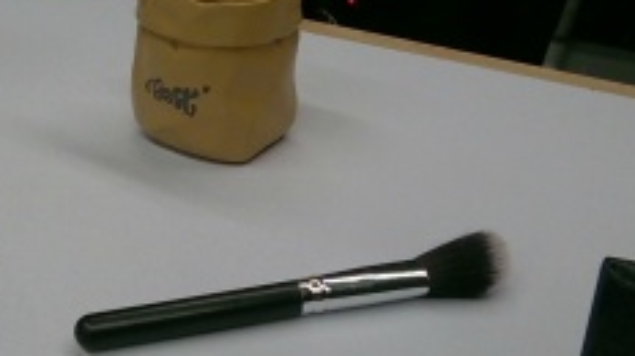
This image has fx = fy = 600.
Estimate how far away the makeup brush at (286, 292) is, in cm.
20.2
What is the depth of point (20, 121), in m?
0.334
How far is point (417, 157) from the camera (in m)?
0.302
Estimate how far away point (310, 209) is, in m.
0.262
